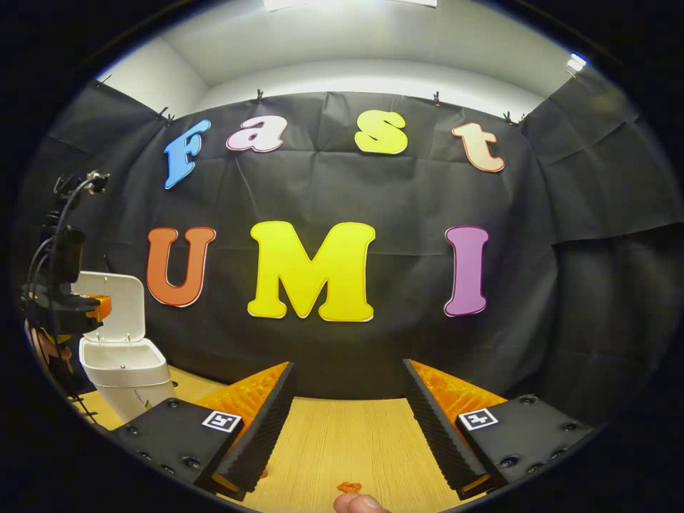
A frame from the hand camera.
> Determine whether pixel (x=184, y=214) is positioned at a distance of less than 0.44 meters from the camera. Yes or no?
No.
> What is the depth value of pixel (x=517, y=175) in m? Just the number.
0.674
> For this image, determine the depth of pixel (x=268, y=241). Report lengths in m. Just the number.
0.644
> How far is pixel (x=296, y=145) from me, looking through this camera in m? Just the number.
0.713
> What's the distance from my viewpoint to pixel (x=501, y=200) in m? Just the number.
0.664
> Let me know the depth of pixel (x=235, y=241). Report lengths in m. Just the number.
0.646
